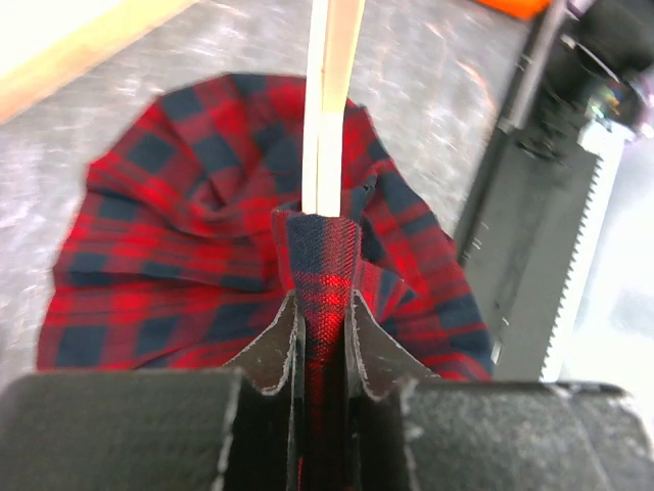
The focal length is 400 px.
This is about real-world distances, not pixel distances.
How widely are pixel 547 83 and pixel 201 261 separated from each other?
43.5 cm

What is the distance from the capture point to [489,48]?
49.6 cm

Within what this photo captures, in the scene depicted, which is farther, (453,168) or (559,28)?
(559,28)

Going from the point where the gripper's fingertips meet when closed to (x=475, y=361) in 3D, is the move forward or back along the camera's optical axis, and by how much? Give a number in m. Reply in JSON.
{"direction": "forward", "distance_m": 0.187}

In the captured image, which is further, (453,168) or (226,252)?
(453,168)

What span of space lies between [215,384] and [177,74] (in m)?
0.512

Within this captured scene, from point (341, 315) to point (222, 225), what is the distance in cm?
28.4

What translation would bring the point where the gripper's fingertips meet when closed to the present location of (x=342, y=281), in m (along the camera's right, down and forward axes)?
(0.004, -0.009, -0.036)

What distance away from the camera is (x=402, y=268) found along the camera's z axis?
374mm

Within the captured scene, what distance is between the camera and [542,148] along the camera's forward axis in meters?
0.460

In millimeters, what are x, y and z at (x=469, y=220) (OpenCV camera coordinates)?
(153, -30, 447)

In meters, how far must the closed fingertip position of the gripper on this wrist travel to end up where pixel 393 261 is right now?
0.234

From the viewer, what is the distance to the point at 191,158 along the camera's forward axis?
0.395 metres

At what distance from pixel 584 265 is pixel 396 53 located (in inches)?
12.93

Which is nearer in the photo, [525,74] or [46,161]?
[46,161]

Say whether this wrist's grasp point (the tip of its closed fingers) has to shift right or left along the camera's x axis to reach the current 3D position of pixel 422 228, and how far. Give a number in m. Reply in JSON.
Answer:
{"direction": "right", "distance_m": 0.087}

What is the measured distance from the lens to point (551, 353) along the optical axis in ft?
1.356

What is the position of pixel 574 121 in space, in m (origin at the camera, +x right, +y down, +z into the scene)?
(0.285, -0.148, 0.467)

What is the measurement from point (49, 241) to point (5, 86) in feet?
0.548

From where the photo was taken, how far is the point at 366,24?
495 millimetres

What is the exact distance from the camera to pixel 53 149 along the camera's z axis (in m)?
0.437

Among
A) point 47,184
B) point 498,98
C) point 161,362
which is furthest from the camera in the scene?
point 498,98

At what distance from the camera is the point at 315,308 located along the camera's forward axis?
4.35 inches

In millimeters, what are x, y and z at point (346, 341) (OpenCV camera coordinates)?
(3, 23, 97)

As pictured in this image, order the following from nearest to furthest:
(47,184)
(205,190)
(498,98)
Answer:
(205,190), (47,184), (498,98)

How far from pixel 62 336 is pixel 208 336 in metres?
0.129

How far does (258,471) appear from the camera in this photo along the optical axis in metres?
0.050
